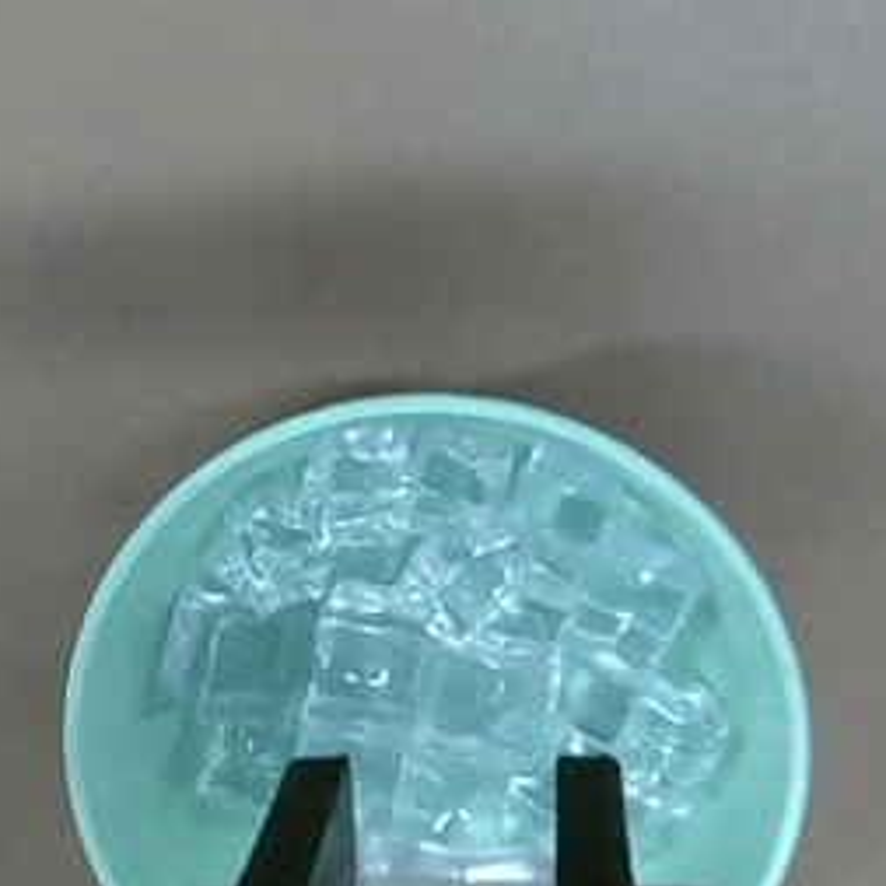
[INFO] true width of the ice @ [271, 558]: 2.1 cm
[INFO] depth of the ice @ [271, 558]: 26.1 cm
